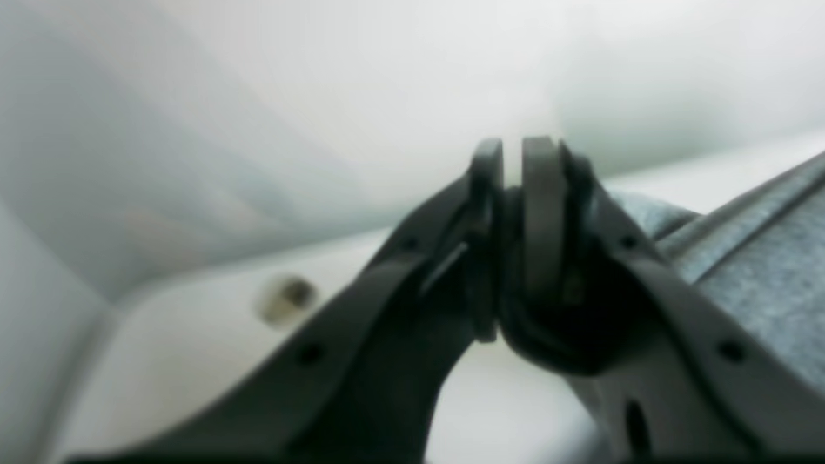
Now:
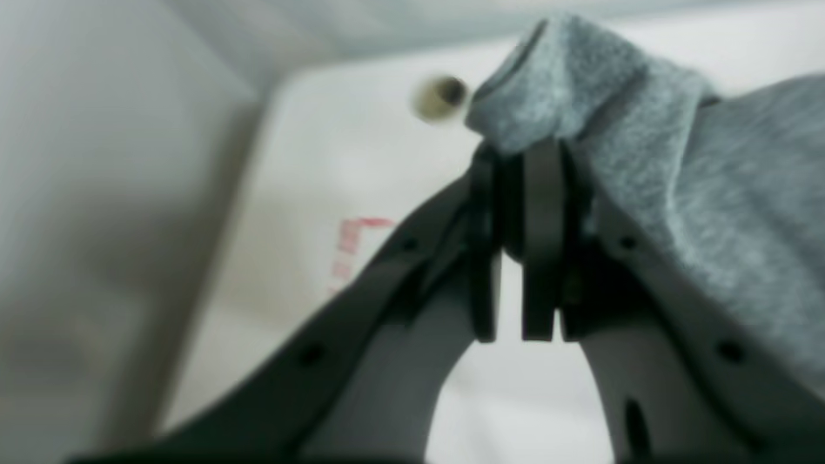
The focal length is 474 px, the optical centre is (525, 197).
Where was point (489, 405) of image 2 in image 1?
out of view
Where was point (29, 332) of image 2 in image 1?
out of view
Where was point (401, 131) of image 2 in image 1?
[246, 335]
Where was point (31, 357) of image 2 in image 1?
out of view
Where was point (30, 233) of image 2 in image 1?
out of view
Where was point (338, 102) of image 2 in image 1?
[189, 310]
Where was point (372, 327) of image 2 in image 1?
on the gripper
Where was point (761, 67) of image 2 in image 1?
hidden
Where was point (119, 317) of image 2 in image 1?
out of view
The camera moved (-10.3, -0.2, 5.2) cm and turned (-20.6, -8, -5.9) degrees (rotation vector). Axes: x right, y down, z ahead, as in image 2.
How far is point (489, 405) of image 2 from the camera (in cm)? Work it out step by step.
In image 1: out of view, so can't triangulate
Depth ≈ 35.9 cm
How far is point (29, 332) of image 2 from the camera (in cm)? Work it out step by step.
In image 1: out of view, so can't triangulate
Depth ≈ 40.2 cm
